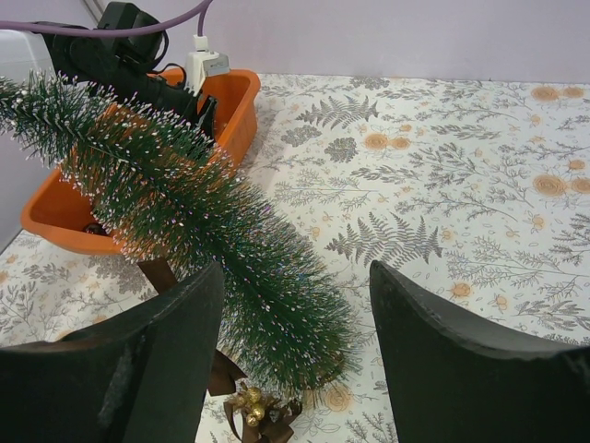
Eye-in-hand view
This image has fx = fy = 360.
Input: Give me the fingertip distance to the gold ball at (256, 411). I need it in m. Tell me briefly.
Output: The gold ball at (256, 411) sits 0.237 metres from the gripper's fingertips.
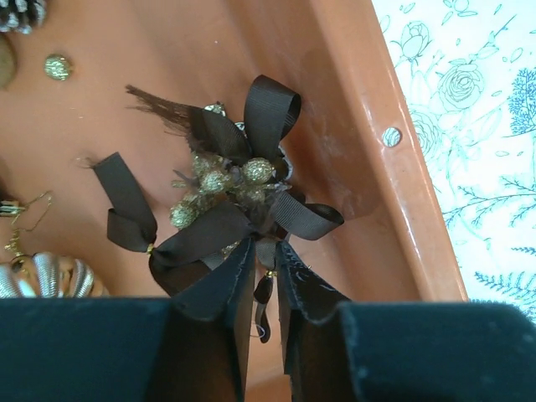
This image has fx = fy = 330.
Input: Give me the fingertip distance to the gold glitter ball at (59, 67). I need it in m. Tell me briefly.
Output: The gold glitter ball at (59, 67) sits 0.153 metres from the gripper's fingertips.
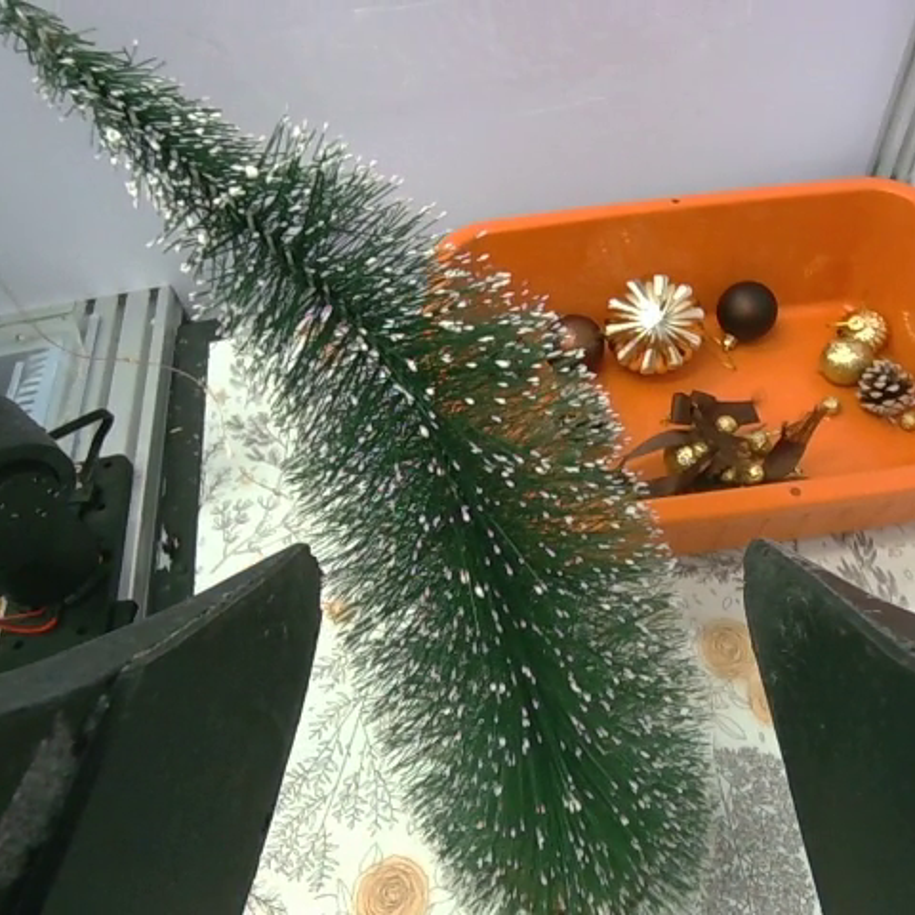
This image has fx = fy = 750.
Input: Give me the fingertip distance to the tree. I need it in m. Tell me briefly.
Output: The tree sits 0.031 metres from the gripper's fingertips.
